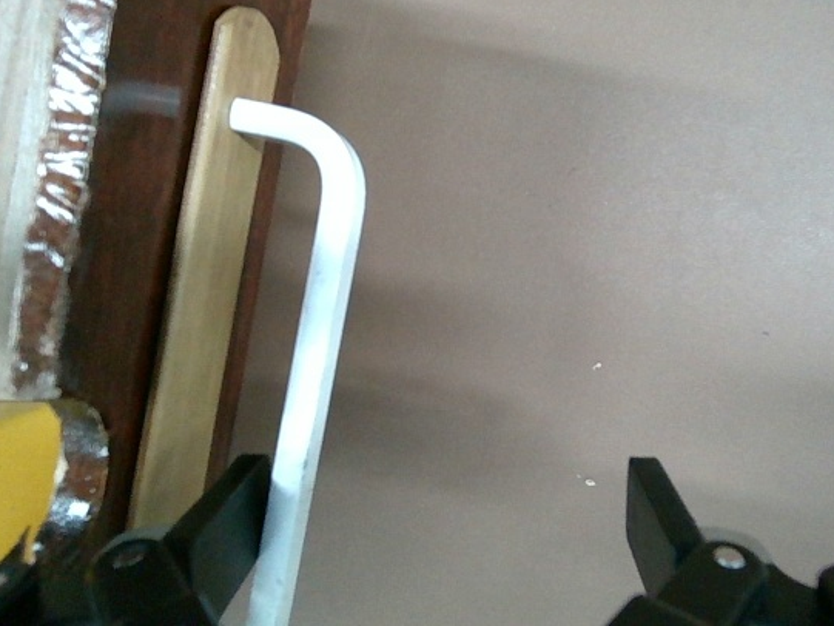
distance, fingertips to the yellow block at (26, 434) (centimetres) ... 9.8
